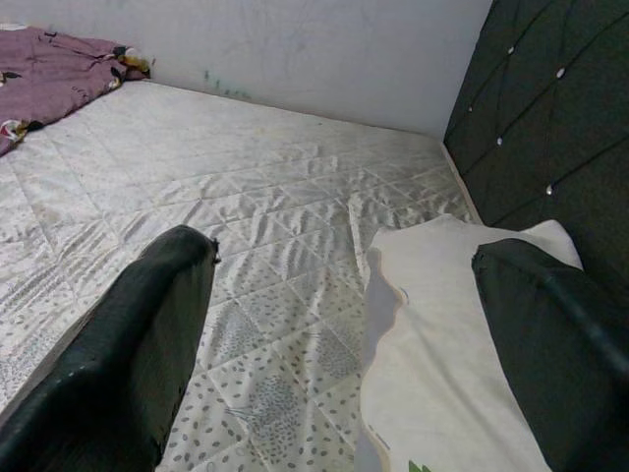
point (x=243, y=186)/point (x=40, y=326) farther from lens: point (x=243, y=186)
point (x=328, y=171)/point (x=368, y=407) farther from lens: point (x=328, y=171)
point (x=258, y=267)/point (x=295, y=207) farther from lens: point (x=295, y=207)
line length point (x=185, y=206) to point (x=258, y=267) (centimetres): 23
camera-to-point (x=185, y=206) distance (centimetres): 81
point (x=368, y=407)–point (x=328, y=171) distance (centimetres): 71
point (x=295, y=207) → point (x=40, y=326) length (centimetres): 50
